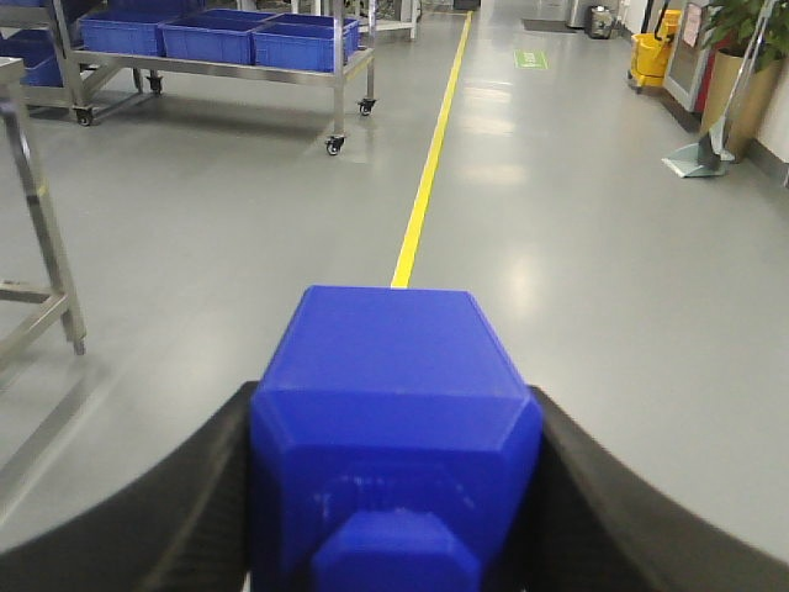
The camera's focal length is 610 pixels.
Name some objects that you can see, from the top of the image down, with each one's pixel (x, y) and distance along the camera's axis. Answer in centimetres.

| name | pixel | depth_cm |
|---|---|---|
| potted plant | [731, 25] | 303.9 |
| blue plastic crate | [197, 37] | 299.3 |
| blue plastic crate | [280, 46] | 295.6 |
| dustpan | [709, 157] | 305.6 |
| metal cart | [57, 301] | 155.4 |

